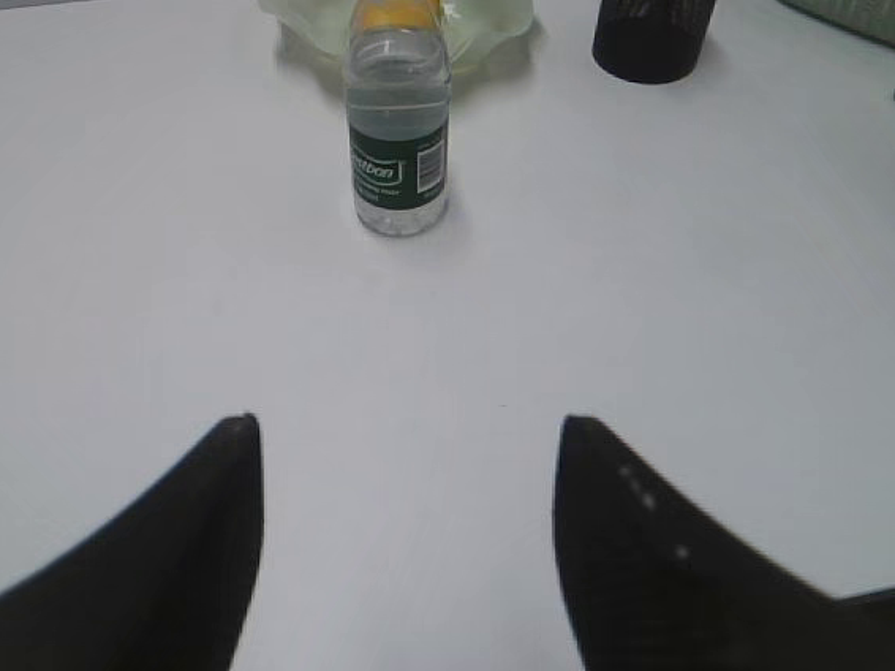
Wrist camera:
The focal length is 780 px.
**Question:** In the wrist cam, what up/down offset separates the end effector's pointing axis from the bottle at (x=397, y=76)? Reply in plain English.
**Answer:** Roughly 20 mm up.

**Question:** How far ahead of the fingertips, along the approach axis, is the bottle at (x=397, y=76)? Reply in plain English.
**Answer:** It's 305 mm.

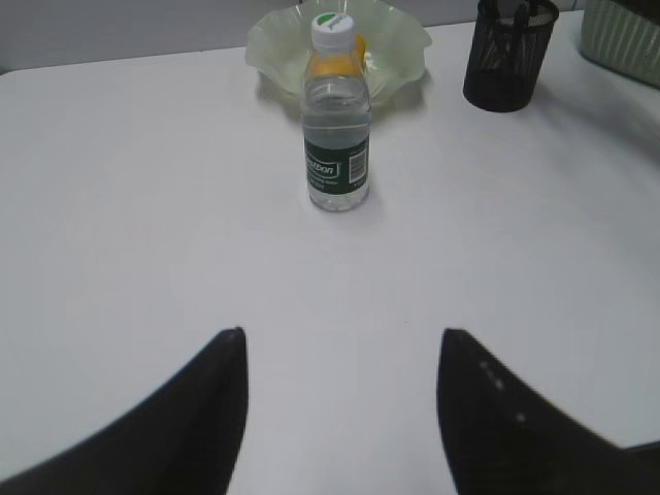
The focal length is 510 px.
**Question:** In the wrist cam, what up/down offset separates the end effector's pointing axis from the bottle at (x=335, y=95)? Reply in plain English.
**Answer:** Roughly 29 mm up.

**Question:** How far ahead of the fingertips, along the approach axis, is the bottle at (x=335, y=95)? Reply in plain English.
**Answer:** It's 305 mm.

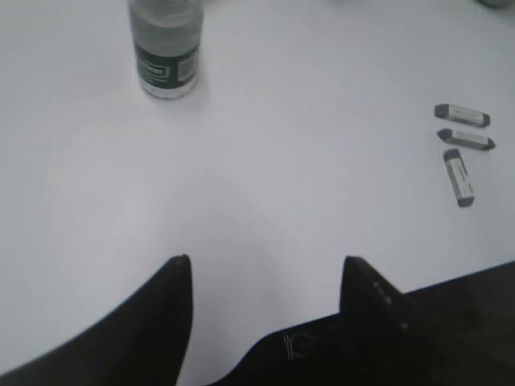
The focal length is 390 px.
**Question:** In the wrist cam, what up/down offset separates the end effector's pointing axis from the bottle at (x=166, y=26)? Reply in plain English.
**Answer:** Roughly 73 mm up.

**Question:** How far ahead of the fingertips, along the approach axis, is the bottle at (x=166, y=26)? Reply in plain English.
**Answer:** It's 224 mm.

